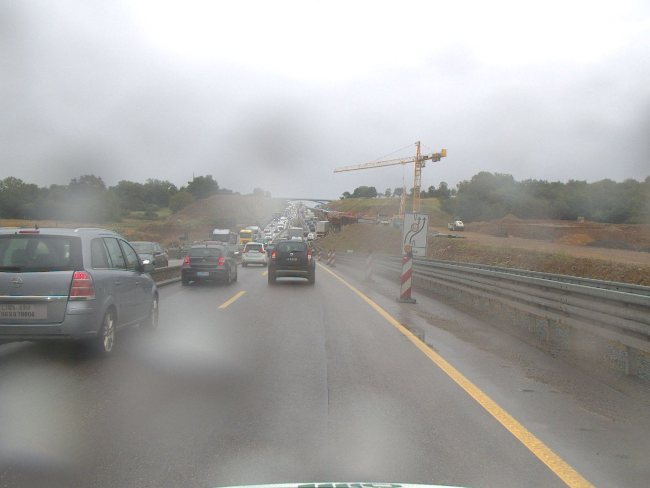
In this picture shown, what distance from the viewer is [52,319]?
7.13 metres

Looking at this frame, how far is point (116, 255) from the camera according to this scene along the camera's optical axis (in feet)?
24.5

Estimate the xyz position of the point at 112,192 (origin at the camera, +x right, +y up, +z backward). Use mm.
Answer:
(-2406, 550, -7404)

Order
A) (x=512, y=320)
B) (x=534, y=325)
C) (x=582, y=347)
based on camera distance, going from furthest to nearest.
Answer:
(x=512, y=320), (x=534, y=325), (x=582, y=347)

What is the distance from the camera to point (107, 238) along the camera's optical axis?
7434 millimetres

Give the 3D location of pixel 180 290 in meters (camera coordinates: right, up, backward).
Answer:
(-4.46, -1.38, -20.22)

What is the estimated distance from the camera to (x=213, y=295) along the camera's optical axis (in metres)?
18.9

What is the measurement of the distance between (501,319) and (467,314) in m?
3.33

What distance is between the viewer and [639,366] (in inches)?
357

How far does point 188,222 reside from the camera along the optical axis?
22.4m

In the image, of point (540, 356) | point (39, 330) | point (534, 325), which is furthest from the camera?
point (534, 325)

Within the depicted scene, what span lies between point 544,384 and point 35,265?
5823 mm

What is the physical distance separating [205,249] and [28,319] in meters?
15.2

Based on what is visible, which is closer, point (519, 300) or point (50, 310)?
point (50, 310)

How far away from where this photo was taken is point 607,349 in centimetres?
979

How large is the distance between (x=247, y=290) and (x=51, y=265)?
13.8 m

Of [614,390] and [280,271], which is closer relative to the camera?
[614,390]

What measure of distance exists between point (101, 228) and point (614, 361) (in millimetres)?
6879

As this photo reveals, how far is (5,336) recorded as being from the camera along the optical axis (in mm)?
7109

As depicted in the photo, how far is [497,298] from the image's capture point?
14.6 meters

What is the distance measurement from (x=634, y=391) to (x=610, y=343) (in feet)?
7.26

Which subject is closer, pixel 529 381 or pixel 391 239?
pixel 529 381

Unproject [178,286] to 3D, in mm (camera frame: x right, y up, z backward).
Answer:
(-4950, -1353, -22088)
